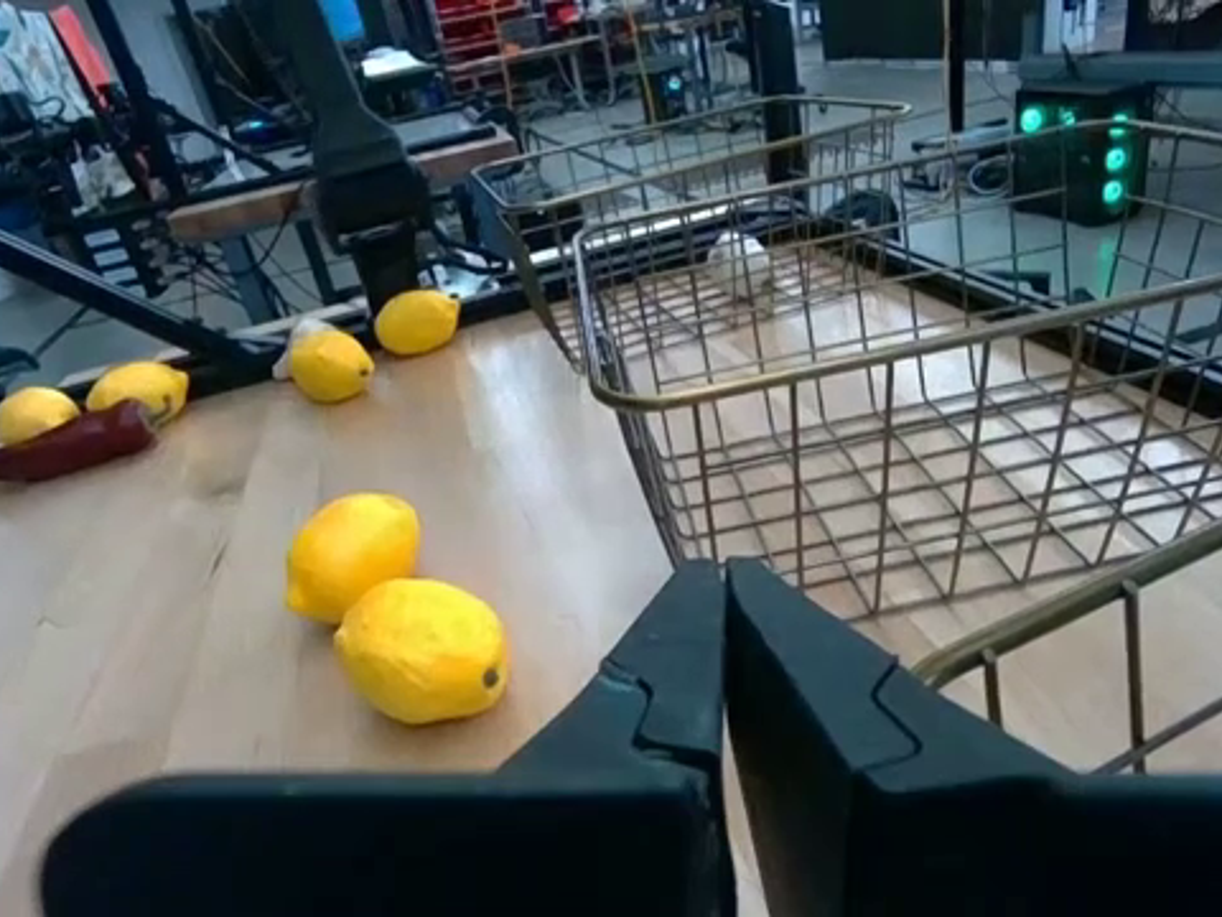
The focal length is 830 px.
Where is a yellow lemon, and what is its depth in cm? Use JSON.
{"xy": [421, 645], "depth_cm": 28.5}
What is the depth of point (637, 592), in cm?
34.5
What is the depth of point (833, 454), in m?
0.410
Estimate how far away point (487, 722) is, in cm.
29.7
